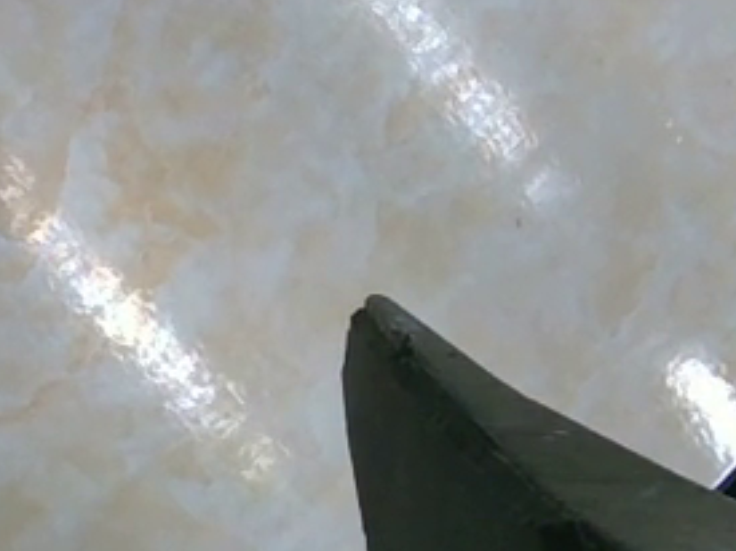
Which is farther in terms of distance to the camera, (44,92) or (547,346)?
(547,346)

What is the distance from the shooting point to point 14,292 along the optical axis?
12.92 inches

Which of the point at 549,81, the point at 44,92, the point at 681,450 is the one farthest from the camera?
the point at 681,450

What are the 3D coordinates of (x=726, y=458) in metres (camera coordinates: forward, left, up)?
(0.442, -0.120, -0.062)

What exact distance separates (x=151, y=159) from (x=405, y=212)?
3.33 inches

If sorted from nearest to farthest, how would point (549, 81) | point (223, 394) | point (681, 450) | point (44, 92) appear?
point (44, 92) → point (223, 394) → point (549, 81) → point (681, 450)

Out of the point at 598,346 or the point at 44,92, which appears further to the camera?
the point at 598,346

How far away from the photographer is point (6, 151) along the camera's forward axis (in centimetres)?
32.0

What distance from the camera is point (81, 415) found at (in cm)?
34.3

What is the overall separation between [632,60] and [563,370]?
10.4cm

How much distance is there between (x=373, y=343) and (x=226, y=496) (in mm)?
241

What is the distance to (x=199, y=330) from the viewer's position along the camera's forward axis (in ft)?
1.16

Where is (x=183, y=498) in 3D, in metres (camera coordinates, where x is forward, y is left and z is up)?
(0.361, 0.058, -0.069)

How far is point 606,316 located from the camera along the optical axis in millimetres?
412

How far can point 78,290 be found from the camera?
336 mm

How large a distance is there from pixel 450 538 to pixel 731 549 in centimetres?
3.2

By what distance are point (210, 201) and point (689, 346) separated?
0.585ft

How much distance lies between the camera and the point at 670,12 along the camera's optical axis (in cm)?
40.3

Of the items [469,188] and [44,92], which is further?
[469,188]

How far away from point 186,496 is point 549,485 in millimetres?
282

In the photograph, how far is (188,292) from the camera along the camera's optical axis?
1.149ft

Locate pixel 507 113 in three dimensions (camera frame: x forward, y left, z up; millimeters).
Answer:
(385, -42, 52)

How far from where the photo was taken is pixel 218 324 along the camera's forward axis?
1.168 ft
